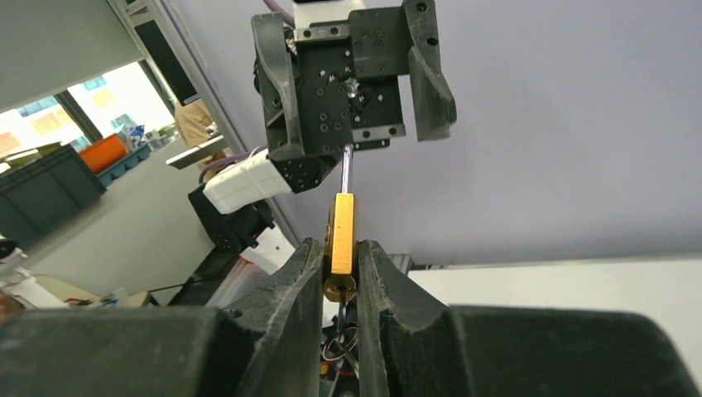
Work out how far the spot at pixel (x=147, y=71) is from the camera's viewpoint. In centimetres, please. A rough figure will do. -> It's 280 cm away.
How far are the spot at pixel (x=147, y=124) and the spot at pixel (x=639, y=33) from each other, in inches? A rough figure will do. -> approx 119 in
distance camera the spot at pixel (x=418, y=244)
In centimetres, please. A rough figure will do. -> 86 cm.
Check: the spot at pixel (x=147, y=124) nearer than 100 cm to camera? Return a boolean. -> false
